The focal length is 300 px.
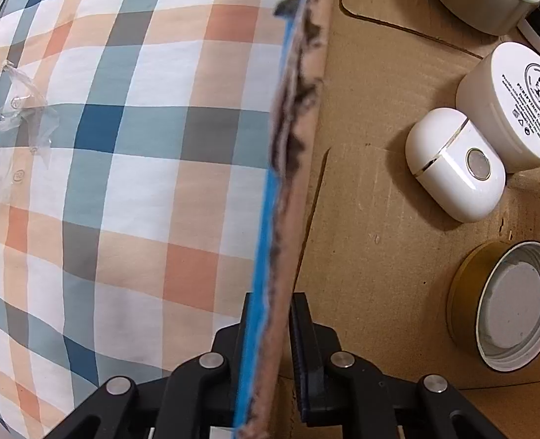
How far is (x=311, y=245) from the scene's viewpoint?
144mm

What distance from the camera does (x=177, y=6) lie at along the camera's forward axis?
0.16 meters

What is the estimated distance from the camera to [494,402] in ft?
0.42

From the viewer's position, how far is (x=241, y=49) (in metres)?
0.16

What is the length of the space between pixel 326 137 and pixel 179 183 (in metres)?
0.08

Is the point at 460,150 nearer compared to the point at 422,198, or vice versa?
the point at 460,150

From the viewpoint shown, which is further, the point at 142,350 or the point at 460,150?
the point at 142,350

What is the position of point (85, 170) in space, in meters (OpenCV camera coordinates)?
(-0.116, -0.031, 0.163)

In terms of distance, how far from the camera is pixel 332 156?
145 millimetres

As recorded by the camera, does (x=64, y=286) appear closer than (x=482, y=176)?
No

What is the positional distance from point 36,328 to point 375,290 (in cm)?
23.2

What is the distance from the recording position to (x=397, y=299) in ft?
0.46

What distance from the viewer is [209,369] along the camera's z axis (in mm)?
73

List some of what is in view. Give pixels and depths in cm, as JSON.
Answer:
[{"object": "plaid cover", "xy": [132, 132], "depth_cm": 16.2}, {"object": "gold lid", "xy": [511, 305], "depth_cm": 11.0}]

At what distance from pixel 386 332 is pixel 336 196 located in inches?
2.93

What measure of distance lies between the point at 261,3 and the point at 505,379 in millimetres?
288

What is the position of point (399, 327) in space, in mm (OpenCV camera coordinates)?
(66, 56, 139)

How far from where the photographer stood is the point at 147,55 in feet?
0.53
